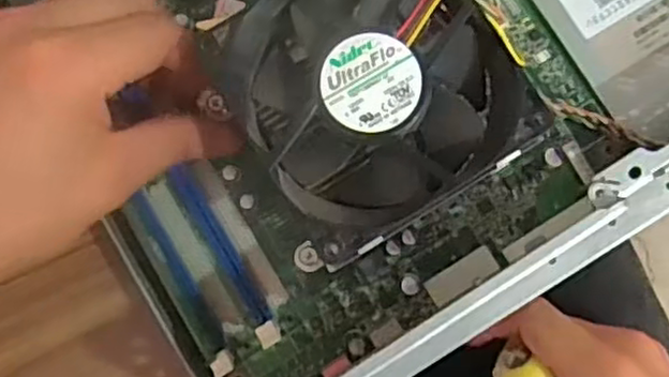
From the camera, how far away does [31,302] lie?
320 millimetres

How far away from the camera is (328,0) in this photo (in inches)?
10.30

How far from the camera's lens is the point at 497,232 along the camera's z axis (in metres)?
0.309

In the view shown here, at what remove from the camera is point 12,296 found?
1.050 ft

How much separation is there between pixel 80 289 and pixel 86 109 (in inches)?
4.36

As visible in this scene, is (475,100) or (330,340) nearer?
(475,100)

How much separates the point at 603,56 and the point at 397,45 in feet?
0.413

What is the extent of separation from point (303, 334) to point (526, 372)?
0.105 metres

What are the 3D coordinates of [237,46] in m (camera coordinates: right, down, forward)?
(-0.033, -0.049, 0.250)

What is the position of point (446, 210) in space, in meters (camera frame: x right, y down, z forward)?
(0.048, 0.009, 0.311)

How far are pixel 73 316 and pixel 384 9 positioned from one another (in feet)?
0.609

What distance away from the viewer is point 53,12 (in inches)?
9.41

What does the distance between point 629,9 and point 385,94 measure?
5.85 inches

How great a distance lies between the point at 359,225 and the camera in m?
0.240

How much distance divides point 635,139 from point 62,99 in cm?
22.3

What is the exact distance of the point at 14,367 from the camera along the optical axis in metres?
0.314

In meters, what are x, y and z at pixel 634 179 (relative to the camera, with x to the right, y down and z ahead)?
(0.116, -0.004, 0.278)

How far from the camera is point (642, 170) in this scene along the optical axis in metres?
0.278

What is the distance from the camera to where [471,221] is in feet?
1.016

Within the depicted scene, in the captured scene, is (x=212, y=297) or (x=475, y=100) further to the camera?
(x=212, y=297)

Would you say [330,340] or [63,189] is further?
[330,340]
